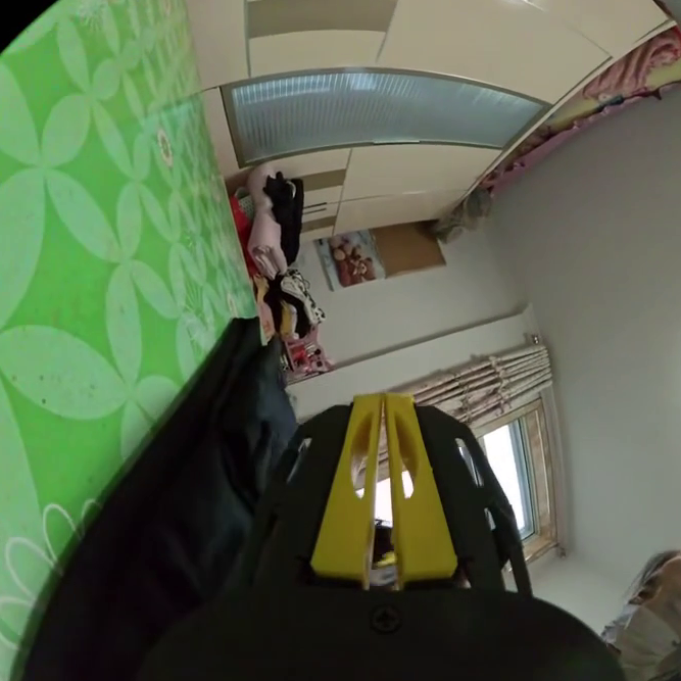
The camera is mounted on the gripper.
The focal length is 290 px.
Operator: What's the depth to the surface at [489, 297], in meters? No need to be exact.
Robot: 2.4 m
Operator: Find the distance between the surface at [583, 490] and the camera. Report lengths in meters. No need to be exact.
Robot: 1.8 m
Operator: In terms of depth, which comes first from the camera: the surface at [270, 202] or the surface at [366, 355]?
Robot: the surface at [270, 202]
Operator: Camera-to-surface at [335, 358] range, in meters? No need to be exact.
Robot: 2.2 m
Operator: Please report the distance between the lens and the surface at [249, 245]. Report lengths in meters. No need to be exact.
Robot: 1.2 m
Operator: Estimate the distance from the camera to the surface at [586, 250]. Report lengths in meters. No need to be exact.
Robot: 1.6 m
